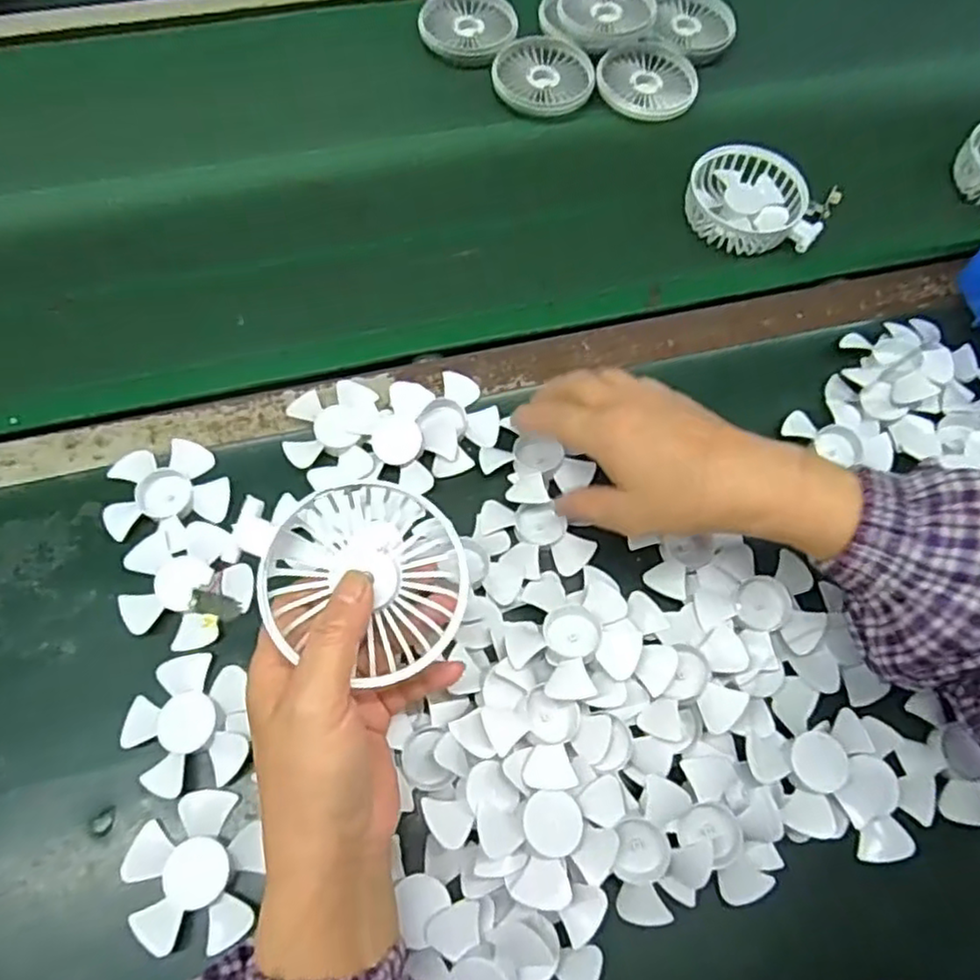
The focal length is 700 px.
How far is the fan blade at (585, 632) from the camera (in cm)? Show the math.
Edges: (587, 580), (587, 700)
Actual size ≈ 6.9 cm
Size in the image = 700 - 580 = 120 px
Depth = focal length * actual size / size in the image = 700 * 6.9 / 120 = 40.2 cm
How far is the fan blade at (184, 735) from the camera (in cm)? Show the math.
Edges: (176, 657), (176, 798)
Actual size ≈ 7.7 cm
Size in the image = 798 - 657 = 141 px
Depth = focal length * actual size / size in the image = 700 * 7.7 / 141 = 38.2 cm
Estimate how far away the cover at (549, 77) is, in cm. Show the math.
Edges: (490, 75), (595, 75)
Actual size ≈ 9.5 cm
Size in the image = 595 - 490 = 105 px
Depth = focal length * actual size / size in the image = 700 * 9.5 / 105 = 63.3 cm
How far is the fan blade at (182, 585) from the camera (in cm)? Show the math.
Edges: (117, 599), (252, 599)
Actual size ≈ 7.9 cm
Size in the image = 252 - 117 = 135 px
Depth = focal length * actual size / size in the image = 700 * 7.9 / 135 = 41.0 cm
